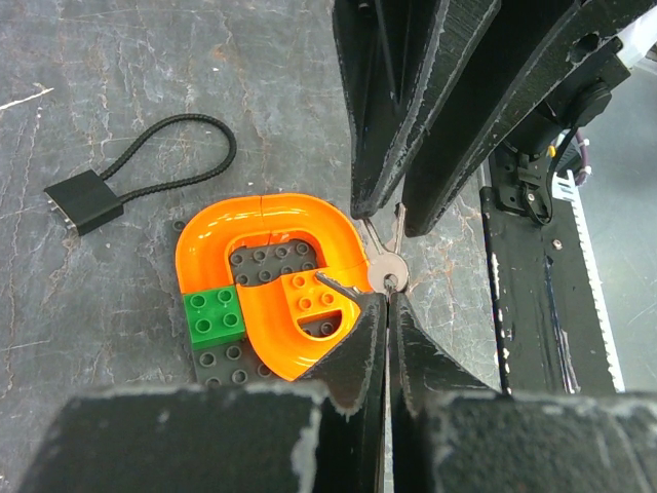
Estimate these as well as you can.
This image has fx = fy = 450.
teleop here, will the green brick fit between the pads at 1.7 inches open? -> Yes.
